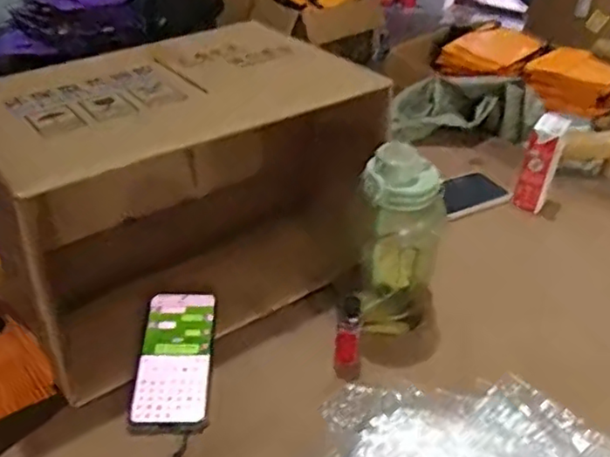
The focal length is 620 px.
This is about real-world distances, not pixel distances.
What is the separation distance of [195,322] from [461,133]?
64.4cm

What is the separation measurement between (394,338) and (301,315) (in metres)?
0.112

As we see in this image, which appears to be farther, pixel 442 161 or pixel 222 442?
pixel 442 161

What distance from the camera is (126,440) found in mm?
588

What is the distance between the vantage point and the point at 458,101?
1.141 m

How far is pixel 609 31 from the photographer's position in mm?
2548

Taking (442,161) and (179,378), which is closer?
(179,378)

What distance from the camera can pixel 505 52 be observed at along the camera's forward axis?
251.8 cm

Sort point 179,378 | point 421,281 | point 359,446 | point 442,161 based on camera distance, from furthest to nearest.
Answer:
point 442,161 > point 421,281 > point 179,378 > point 359,446

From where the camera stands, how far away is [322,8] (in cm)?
263.1

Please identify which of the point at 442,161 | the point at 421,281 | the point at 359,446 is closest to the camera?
the point at 359,446

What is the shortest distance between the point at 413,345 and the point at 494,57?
2.159 metres

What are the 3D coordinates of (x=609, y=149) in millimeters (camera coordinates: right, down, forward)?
(520, -135, 1065)

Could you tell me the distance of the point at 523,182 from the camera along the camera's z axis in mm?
905

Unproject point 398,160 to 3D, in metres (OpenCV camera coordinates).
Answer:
(0.094, -0.069, 0.629)

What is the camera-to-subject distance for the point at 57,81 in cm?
64.6

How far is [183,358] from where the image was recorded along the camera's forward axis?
25.60 inches

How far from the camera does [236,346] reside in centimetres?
69.2

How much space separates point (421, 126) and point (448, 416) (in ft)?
1.995

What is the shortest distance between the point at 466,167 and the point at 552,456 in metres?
0.557

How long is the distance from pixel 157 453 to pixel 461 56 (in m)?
2.416

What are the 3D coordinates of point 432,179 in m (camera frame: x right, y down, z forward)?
(0.128, -0.050, 0.626)
